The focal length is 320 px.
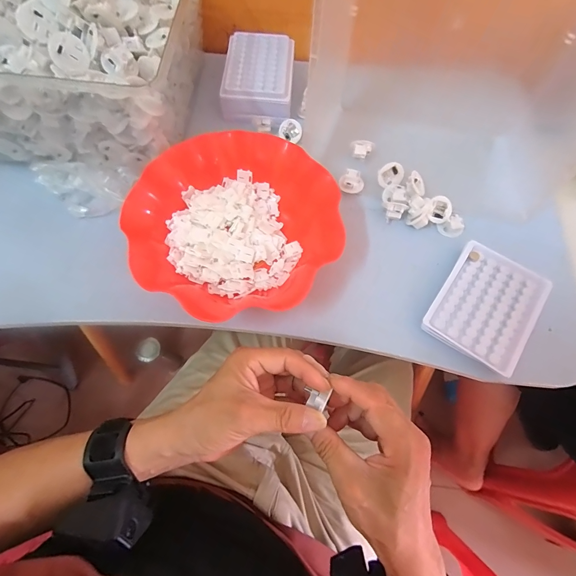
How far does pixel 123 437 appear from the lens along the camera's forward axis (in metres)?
0.263

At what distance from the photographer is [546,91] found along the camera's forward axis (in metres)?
0.388

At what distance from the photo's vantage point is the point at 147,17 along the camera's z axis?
358mm

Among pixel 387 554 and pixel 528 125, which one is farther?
pixel 528 125

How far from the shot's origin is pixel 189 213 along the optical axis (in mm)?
387

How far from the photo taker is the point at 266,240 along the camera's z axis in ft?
1.276

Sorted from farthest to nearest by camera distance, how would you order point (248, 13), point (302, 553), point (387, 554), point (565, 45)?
point (248, 13)
point (565, 45)
point (302, 553)
point (387, 554)

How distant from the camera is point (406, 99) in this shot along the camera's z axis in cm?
44.2

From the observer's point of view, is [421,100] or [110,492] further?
[421,100]

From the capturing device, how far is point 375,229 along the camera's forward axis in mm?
408

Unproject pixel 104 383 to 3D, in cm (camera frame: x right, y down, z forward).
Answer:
(-57.2, 29.9, 100.4)

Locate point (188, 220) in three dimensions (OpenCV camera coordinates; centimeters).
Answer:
(-11.8, -8.0, 38.2)

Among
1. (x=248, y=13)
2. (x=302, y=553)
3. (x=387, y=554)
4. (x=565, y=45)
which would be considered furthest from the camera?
(x=248, y=13)

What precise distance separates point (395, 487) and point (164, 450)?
17.8 centimetres

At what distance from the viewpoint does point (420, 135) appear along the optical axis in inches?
17.83

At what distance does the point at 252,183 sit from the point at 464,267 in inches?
10.77

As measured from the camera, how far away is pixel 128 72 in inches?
12.91

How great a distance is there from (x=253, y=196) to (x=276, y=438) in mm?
318

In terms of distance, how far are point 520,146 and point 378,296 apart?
0.278 meters

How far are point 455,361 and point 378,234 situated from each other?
0.564 feet

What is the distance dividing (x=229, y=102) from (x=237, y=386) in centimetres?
39.0

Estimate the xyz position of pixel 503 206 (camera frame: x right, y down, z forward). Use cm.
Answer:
(28.0, -10.6, 41.7)

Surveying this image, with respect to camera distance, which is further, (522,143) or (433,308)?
(522,143)
